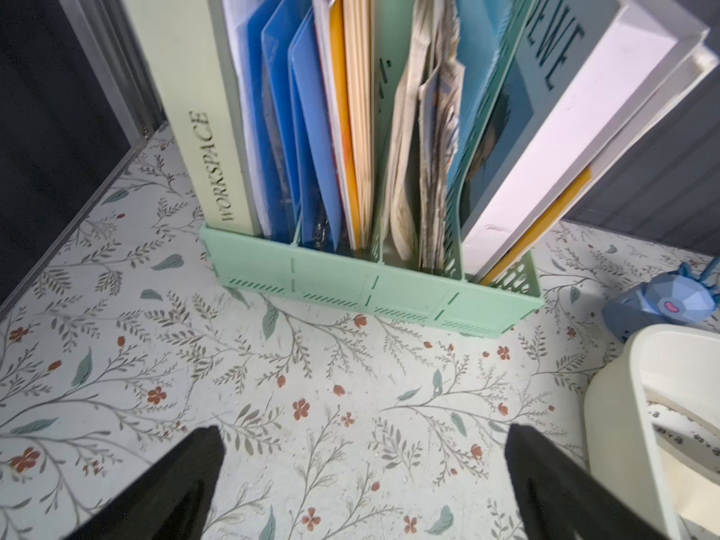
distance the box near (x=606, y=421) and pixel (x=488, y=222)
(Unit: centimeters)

20.4

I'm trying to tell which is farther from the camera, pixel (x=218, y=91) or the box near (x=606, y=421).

box near (x=606, y=421)

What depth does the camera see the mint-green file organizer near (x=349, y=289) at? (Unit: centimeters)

30.7

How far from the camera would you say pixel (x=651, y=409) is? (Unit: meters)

0.309

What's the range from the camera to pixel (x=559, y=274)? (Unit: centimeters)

43.0

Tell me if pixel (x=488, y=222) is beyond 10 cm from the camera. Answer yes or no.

Yes.

